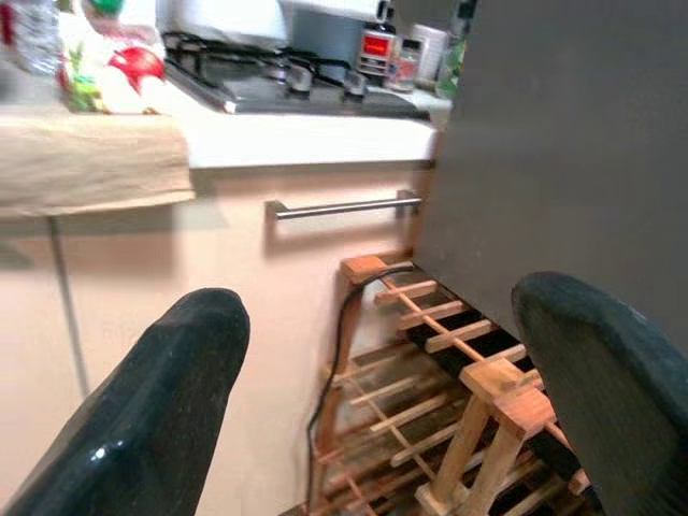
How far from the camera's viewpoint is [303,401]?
26.13 inches

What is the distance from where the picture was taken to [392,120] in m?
0.521

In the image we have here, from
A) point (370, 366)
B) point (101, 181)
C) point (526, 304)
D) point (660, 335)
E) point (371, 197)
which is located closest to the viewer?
point (660, 335)

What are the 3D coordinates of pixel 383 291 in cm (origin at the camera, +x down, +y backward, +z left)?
(4.0, -51.7, -4.4)

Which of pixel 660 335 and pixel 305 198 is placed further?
pixel 305 198

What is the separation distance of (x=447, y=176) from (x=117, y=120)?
33.6cm

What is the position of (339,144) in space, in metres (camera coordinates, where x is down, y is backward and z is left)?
(-0.116, -0.449, 0.007)

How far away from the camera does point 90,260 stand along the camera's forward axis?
372 millimetres

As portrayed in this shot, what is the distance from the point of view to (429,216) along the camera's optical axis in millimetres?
529

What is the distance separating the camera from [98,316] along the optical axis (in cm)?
40.3

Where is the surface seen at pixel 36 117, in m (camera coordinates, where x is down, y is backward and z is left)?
(-0.091, -0.283, 0.201)

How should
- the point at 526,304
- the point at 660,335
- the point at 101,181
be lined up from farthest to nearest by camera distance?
the point at 101,181, the point at 526,304, the point at 660,335

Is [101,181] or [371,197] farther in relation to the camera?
[371,197]

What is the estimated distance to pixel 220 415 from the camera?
8.7 centimetres

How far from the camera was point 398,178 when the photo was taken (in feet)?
1.724

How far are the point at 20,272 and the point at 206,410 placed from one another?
35.5 cm

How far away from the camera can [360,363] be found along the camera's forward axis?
63.6cm

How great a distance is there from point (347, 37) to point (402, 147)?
39.9 cm

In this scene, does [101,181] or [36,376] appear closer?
[101,181]

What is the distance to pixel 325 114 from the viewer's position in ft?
1.612

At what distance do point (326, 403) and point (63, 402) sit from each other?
0.340 m

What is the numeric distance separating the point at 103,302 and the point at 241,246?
0.136m

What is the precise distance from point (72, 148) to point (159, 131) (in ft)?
0.188
